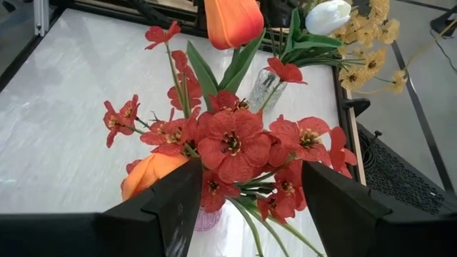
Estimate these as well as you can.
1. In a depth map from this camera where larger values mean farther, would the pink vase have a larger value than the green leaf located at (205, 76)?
yes
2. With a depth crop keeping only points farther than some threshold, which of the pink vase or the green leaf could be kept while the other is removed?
the pink vase
